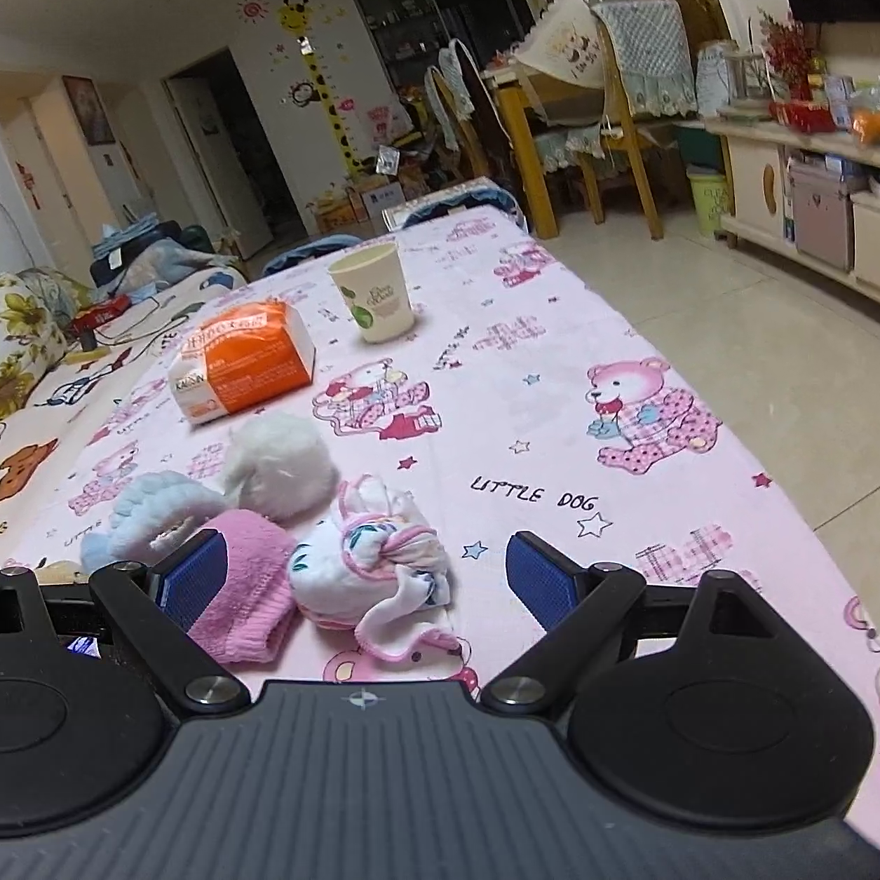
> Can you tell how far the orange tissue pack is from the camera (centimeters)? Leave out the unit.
41.2
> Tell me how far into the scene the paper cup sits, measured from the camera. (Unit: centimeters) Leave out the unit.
42.1
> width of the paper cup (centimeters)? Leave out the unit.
5.3
